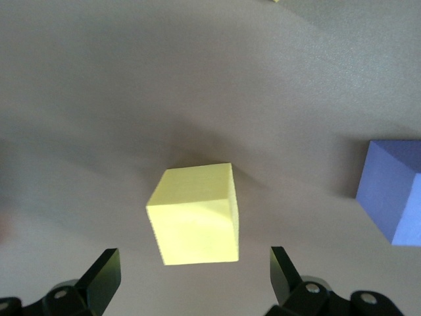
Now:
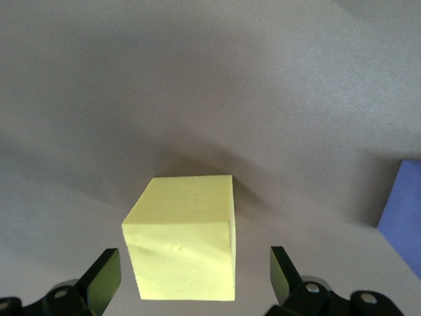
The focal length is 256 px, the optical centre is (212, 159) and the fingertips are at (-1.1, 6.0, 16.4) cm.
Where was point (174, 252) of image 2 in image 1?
[188, 225]
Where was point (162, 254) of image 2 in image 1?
[179, 227]
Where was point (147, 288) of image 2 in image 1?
[169, 256]
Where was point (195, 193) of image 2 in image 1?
[201, 179]
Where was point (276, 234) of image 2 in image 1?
[271, 209]
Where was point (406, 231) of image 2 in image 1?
[374, 198]
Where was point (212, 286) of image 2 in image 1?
[219, 251]
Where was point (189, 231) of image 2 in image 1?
[198, 208]
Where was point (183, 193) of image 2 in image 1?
[192, 180]
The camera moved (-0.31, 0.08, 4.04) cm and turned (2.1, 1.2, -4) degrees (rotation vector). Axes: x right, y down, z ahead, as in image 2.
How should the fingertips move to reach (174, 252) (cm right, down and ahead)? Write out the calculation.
Same point in image 1: (188, 225)
Lens distortion: small
Without the rotation = (188, 225) rotated by (-2.1, -1.2, 4) degrees = (177, 233)
Disparity in y = 233 - 252 = -19 px
Pixels from centre = 233 - 159 = 74 px
Depth = (focal length · move down - pixels from centre · move ahead) / disparity = (256 · 0.08 - 74 · 4.04) / (-19) = (20.48 - 298.96) / (-19) = -278.48 / (-19) = 14.7 cm
Right of the camera = (x - centre x) · depth / focal length = (174 - 212) · 14.7 / 256 = -2.2 cm
Down from the camera = (y - centre y) · depth / focal length = (252 - 159) · 14.7 / 256 = 5.3 cm
Offset = (right, down, depth) - fingertips = (-2.2, 5.3, 14.7) - (-1.1, 6.0, 16.4) = (-1.1, -0.7, -1.7) cm
Would closing now pinch that exact spot? yes
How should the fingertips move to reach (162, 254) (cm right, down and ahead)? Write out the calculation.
Same point in image 1: (179, 227)
Lens distortion: small
Without the rotation = (179, 227) rotated by (-2.1, -1.2, 4) degrees = (168, 235)
Disparity in y = 235 - 254 = -19 px
Pixels from centre = 235 - 159 = 76 px
Depth = (focal length · move down - pixels from centre · move ahead) / disparity = (256 · 0.08 - 76 · 4.04) / (-19) = (20.48 - 307.04) / (-19) = -286.56 / (-19) = 15.1 cm
Right of the camera = (x - centre x) · depth / focal length = (162 - 212) · 15.1 / 256 = -2.9 cm
Down from the camera = (y - centre y) · depth / focal length = (254 - 159) · 15.1 / 256 = 5.6 cm
Offset = (right, down, depth) - fingertips = (-2.9, 5.6, 15.1) - (-1.1, 6.0, 16.4) = (-1.8, -0.4, -1.3) cm
Would closing now pinch that exact spot? yes
